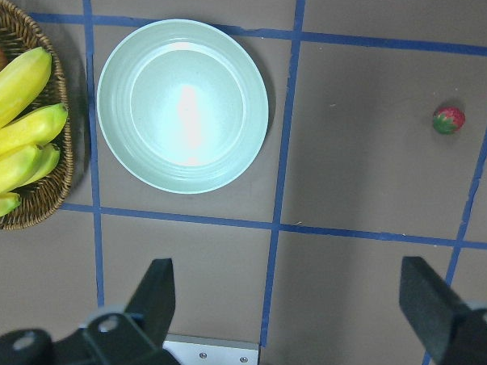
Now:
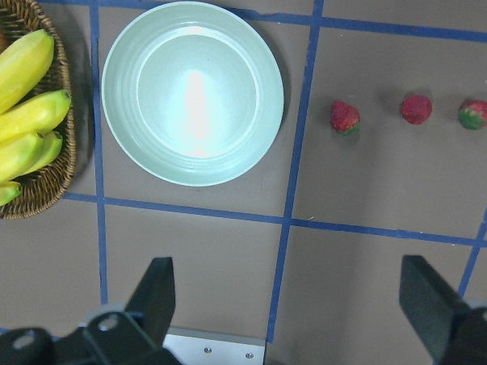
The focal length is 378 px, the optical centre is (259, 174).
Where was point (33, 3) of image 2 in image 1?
[32, 23]
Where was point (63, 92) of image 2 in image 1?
[60, 105]
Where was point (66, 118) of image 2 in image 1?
[63, 130]
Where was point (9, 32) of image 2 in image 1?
[9, 50]
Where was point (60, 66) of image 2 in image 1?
[58, 81]
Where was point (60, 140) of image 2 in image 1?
[57, 152]
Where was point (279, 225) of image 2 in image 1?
[269, 231]
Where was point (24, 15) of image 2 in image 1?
[23, 34]
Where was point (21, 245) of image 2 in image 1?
[19, 255]
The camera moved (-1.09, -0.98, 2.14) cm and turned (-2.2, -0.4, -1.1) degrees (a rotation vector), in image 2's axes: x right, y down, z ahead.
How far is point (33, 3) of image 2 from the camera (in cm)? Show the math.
In image 1: (32, 23)
Lens distortion: small
With the camera's turn undone = (32, 23) rotated by (2.2, 0.4, 1.1) degrees = (35, 2)
Parallax in x = 35 - 33 = 2 px, too small to triangulate
Depth: about 36.9 cm
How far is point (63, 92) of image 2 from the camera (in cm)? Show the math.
In image 1: (60, 105)
Lens distortion: small
With the camera's turn undone = (60, 105) rotated by (2.2, 0.4, 1.1) degrees = (63, 86)
Parallax in y = 86 - 92 = -6 px, too small to triangulate
Depth: about 37.8 cm
